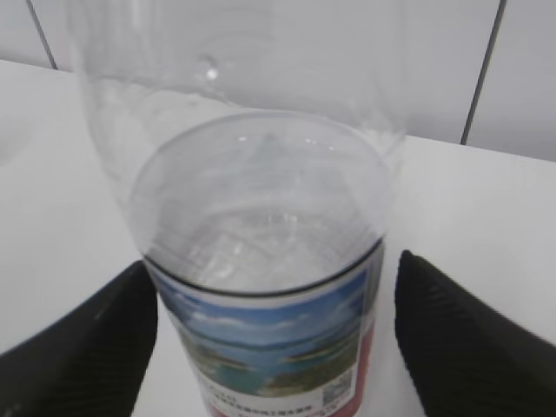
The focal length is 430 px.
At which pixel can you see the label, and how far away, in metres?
[278, 348], 0.100 metres

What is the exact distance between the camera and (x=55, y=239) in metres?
0.265

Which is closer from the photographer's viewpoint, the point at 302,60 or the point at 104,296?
the point at 104,296

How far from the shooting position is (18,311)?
0.743 ft

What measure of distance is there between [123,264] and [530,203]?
0.803ft

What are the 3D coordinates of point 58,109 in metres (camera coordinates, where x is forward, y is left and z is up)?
(0.386, 0.199, 0.075)

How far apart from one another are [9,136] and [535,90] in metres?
0.400

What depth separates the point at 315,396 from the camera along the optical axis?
0.119 metres

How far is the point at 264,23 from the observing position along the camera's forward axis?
314 mm

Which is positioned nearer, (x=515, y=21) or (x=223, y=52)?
(x=515, y=21)

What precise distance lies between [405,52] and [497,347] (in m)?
0.264

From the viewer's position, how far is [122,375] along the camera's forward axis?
0.089m

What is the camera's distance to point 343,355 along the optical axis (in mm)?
114

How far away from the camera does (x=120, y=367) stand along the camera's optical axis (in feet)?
0.290

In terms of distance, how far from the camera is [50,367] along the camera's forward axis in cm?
6.9

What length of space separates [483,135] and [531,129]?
31 mm

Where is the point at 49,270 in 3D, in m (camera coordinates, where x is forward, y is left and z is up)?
(0.246, 0.132, -0.045)

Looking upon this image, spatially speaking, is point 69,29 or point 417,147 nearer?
point 417,147
